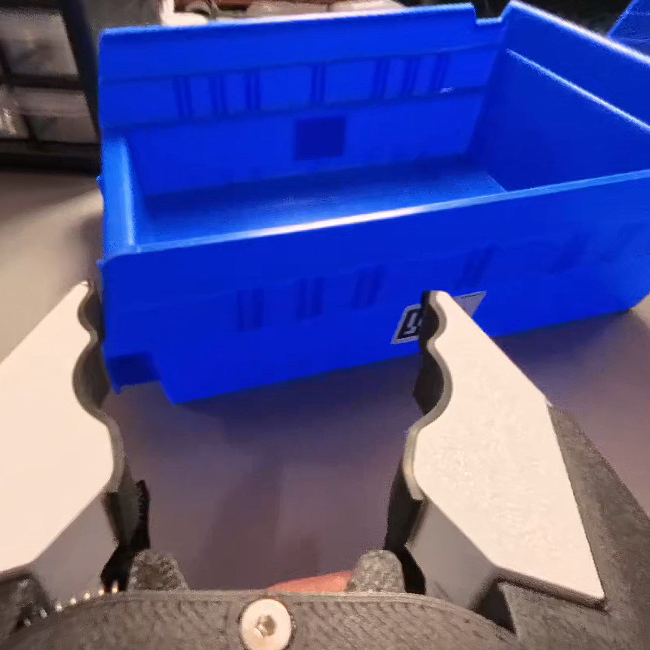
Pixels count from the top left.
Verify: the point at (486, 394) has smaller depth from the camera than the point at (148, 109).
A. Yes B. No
A
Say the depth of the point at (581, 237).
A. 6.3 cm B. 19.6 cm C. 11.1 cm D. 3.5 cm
B
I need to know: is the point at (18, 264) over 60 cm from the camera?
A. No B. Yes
A
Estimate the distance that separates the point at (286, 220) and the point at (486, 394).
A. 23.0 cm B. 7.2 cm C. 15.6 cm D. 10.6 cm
A
